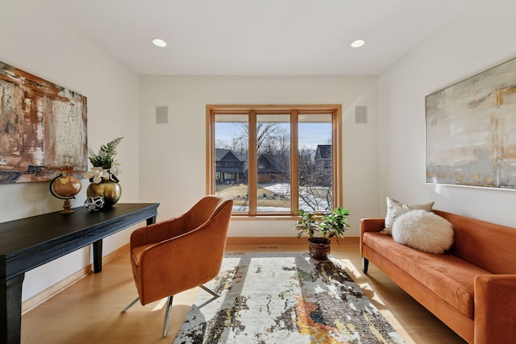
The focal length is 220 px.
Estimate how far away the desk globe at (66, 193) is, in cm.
182.1
